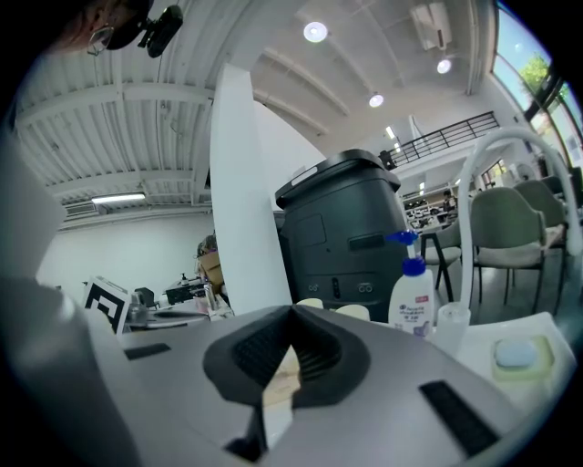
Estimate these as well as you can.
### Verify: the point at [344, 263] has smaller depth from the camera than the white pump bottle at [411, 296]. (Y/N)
N.

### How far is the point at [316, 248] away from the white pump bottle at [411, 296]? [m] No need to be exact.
0.41 meters.

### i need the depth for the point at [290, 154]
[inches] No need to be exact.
85 inches.

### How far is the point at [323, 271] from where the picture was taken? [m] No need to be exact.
0.55 meters.

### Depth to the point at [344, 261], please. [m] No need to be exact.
0.48 meters.

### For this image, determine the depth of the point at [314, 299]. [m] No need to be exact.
0.40 meters.

